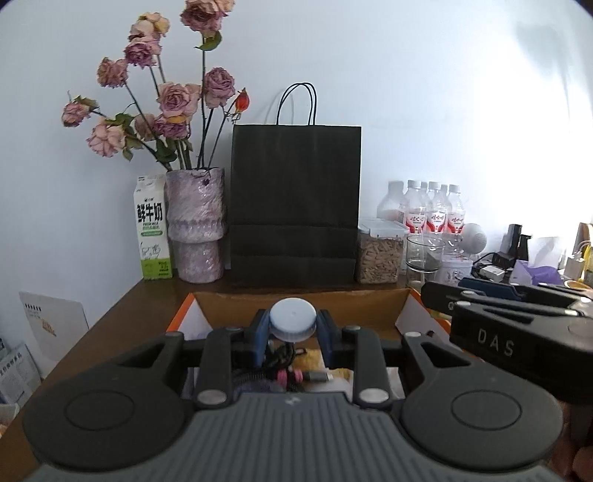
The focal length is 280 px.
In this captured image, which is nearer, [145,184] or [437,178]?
[145,184]

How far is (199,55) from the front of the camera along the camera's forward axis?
52.3 cm

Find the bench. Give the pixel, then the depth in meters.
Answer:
(122, 315), 0.426 meters

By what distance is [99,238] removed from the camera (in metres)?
0.660

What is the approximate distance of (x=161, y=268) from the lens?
0.585m

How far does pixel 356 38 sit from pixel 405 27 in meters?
0.153

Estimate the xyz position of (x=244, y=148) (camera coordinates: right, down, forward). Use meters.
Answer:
(-0.097, -0.194, 0.514)

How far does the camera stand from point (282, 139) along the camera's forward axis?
0.515m

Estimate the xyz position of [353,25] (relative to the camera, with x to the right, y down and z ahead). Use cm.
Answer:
(14.7, -55.1, 50.9)

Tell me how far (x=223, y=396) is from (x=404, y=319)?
15.35 inches

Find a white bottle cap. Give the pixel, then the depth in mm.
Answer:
(292, 323), 141 mm

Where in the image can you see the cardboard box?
[296,296]

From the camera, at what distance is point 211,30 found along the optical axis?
0.308 m

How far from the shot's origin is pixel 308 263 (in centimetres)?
56.6

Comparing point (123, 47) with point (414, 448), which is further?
point (123, 47)

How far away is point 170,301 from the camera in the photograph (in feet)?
1.625

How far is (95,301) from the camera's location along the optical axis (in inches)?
28.21

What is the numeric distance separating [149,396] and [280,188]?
503mm

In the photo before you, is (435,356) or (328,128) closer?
(435,356)

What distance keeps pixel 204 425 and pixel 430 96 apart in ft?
2.508
